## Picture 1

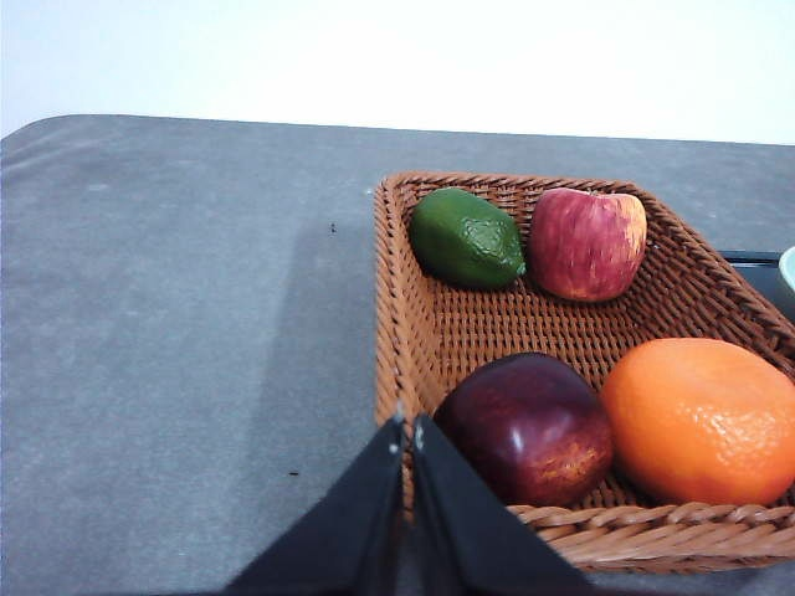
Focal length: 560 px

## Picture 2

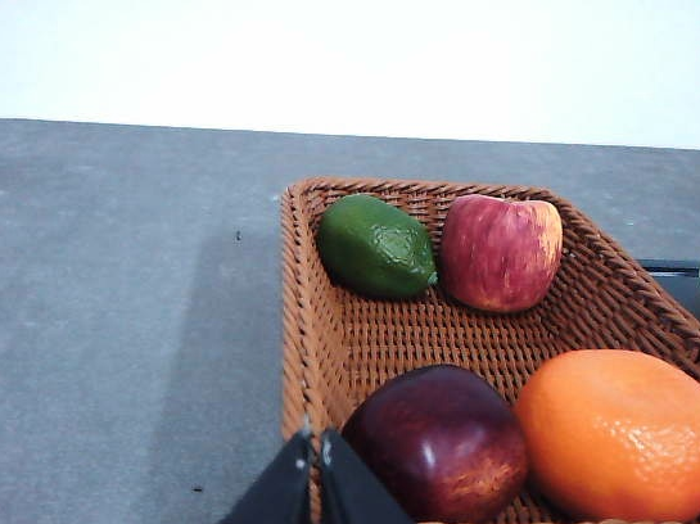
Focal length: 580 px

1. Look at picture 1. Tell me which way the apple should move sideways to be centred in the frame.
left
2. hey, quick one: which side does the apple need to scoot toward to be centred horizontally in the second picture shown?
left
